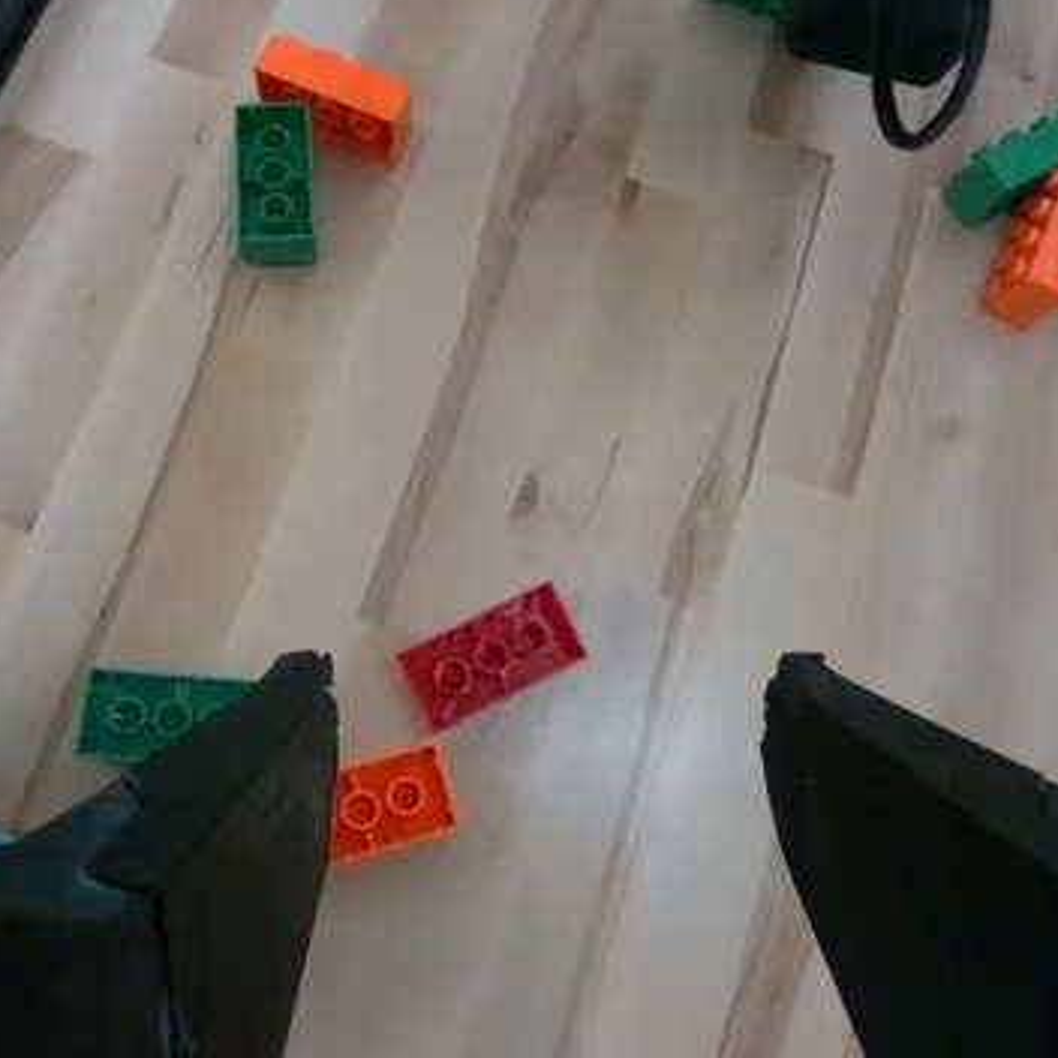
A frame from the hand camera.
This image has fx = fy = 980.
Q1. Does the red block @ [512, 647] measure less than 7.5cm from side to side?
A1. yes

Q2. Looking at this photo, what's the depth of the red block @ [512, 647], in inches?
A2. 14in

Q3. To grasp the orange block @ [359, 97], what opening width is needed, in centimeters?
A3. 3cm

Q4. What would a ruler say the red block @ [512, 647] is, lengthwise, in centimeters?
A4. 6cm

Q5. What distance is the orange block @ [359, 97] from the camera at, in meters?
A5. 0.40m

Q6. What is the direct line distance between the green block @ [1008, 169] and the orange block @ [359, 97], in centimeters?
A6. 27cm

